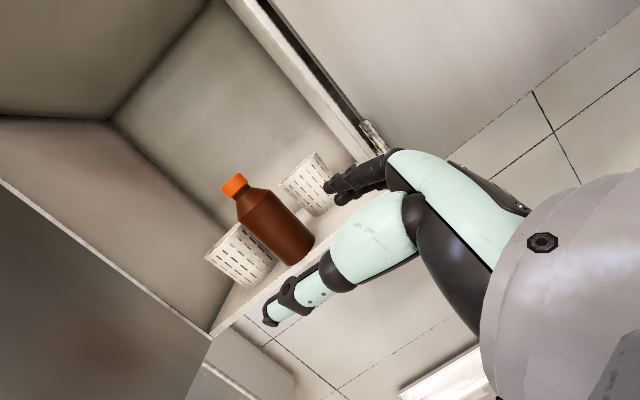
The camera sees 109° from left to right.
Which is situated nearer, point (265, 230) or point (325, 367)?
point (265, 230)

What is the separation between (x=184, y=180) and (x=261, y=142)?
200mm

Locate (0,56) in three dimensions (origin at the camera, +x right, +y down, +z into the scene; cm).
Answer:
(-37.2, -16.7, 26.7)

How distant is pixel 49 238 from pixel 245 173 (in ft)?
1.032

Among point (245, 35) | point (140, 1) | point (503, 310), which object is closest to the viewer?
point (503, 310)

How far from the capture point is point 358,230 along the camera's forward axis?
0.266ft

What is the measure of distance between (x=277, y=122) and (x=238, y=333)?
0.603 m

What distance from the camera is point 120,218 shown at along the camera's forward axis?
0.357 m

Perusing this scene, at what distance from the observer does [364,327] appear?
681 mm

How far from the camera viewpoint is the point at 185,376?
0.272m

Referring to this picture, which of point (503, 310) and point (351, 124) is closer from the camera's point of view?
point (503, 310)

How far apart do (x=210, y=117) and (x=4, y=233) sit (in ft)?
1.117

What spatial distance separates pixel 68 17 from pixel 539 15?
0.532 m

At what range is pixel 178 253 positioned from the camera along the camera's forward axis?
1.310 ft

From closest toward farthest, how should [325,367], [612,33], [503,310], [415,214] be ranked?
[503,310], [415,214], [612,33], [325,367]

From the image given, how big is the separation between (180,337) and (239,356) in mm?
409

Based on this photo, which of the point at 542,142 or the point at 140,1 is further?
the point at 542,142

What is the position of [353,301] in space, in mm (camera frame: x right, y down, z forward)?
(95, 289, 652)

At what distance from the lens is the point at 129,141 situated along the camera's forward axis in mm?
493

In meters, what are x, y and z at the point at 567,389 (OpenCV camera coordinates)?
(0.031, 0.024, 0.029)

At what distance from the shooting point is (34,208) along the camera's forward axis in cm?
28.2

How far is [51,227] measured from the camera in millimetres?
265

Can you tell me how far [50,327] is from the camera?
0.697 feet
